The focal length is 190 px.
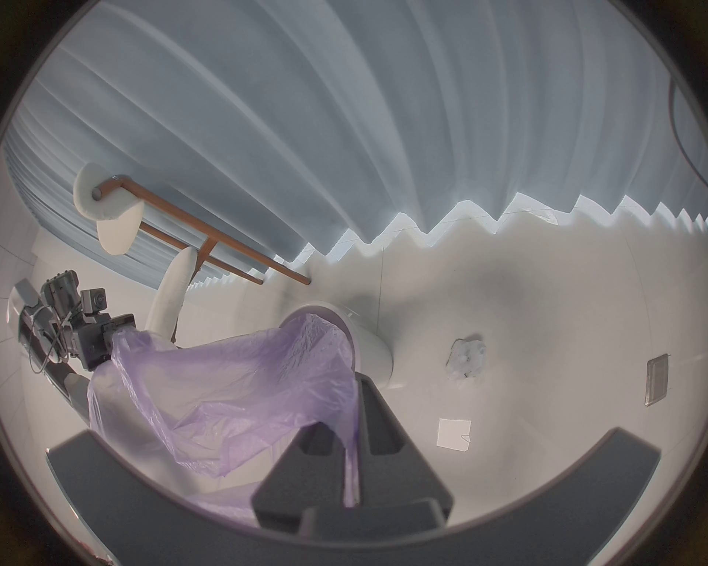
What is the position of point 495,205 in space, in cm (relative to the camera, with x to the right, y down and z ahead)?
(37.6, -20.6, 41.8)

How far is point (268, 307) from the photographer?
84.1 cm

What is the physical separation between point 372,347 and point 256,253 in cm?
45.2

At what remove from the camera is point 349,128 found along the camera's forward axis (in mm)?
356

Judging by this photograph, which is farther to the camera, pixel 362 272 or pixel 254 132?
pixel 362 272

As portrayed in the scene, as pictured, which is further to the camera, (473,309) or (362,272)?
(362,272)

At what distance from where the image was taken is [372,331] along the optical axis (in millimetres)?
548

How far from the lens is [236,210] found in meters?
0.579

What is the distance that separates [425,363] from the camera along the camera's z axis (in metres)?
0.440

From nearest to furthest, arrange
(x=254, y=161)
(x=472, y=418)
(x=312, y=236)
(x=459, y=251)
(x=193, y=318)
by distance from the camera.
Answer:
1. (x=472, y=418)
2. (x=254, y=161)
3. (x=459, y=251)
4. (x=312, y=236)
5. (x=193, y=318)

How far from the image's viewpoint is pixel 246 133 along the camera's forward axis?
0.350 metres

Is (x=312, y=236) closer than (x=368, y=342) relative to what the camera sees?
No

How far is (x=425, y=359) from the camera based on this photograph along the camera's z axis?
0.445m

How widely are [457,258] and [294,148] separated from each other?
49.0 centimetres

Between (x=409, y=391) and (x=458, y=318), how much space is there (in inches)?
8.67

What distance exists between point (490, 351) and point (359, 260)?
0.486 metres

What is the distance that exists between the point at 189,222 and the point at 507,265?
33.06 inches

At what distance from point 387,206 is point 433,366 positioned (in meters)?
0.474

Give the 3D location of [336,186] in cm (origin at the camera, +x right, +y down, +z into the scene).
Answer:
(-4.2, -23.4, 43.3)

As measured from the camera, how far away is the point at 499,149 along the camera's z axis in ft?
0.906

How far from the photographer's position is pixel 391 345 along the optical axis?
0.502 metres

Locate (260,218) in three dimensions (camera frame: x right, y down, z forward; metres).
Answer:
(-0.341, -0.239, 0.646)

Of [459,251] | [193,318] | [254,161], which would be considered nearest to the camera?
[254,161]
